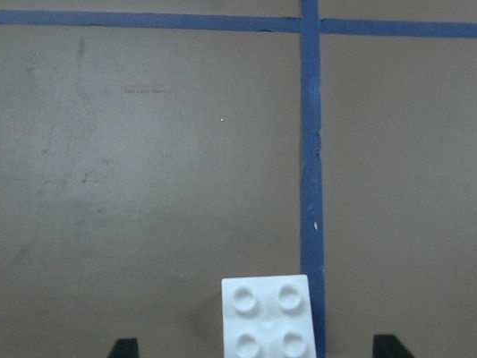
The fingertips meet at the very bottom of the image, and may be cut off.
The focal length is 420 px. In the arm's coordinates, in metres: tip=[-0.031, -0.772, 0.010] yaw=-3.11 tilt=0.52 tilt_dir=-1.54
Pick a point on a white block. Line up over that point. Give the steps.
White block: pixel (268, 317)
Where the gripper would land: (253, 350)
Offset right in the image ≈ 0.005 m
Offset up in the image ≈ 0.009 m
Image right, in the arm's axes = (cos(yaw), sin(yaw)) = (cos(-3.11), sin(-3.11)) = (-1.000, -0.032)
Image up, in the arm's axes = (-sin(yaw), cos(yaw)) = (0.032, -1.000)
Move = offset right · image right + offset up · image up = 0.005 · (-1.000, -0.032) + 0.009 · (0.032, -1.000) = (-0.005, -0.009) m
New position = tip + move = (-0.031, -0.772) + (-0.005, -0.009) = (-0.036, -0.781) m
Distance to move = √((-0.005)² + (-0.009)²) = 0.010 m
Lined up already (within 0.02 m)? 0.010 < 0.02, so yes
